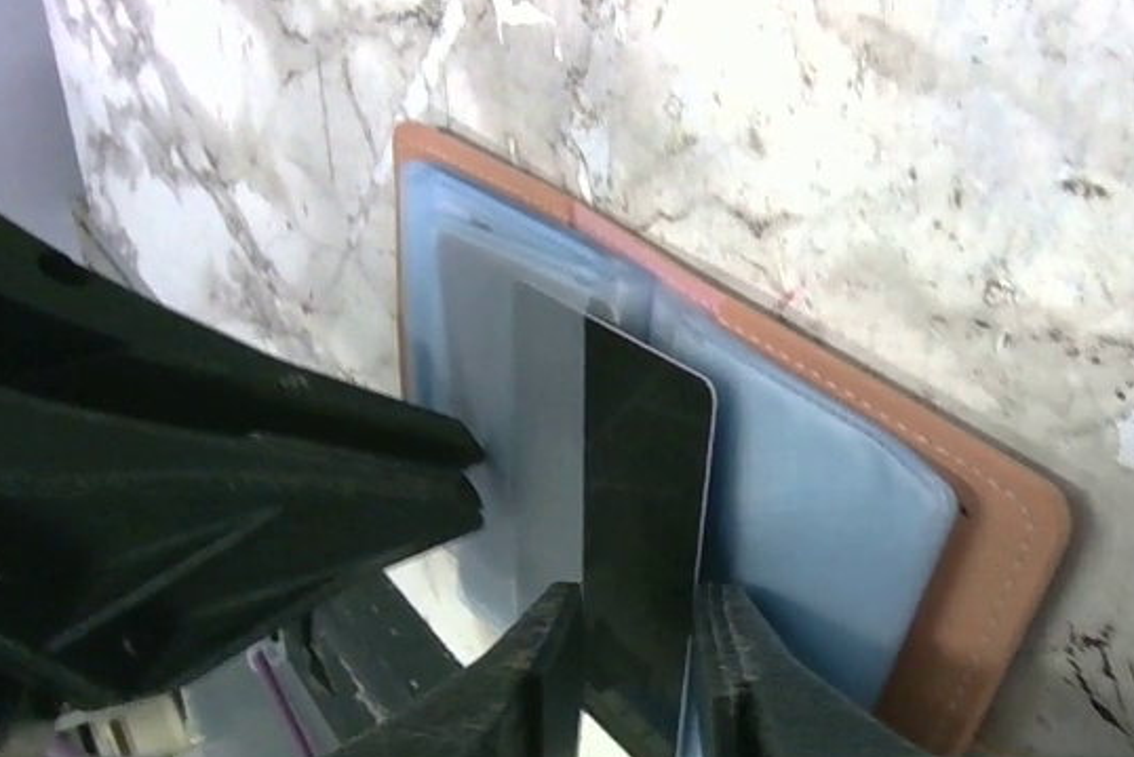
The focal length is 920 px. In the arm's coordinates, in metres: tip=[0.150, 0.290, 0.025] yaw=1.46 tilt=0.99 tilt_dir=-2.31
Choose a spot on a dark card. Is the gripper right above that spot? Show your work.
Dark card: at (646, 486)
Spot straight below the gripper: (682, 587)
Offset right in the picture ≈ -0.009 m
Offset up in the picture ≈ 0.015 m
Picture right, in the arm's axes = (cos(yaw), sin(yaw)) = (cos(1.46), sin(1.46)) = (0.111, 0.994)
Picture up, in the arm's axes = (-sin(yaw), cos(yaw)) = (-0.994, 0.111)
Move = offset right × picture right + offset up × picture up = -0.009 × (0.111, 0.994) + 0.015 × (-0.994, 0.111) = (-0.016, -0.007) m
New position = tip + move = (0.150, 0.290) + (-0.016, -0.007) = (0.134, 0.283) m
Distance to move = √((-0.016)² + (-0.007)²) = 0.017 m
Lined up (within 0.02 m)? 0.017 < 0.02, so yes
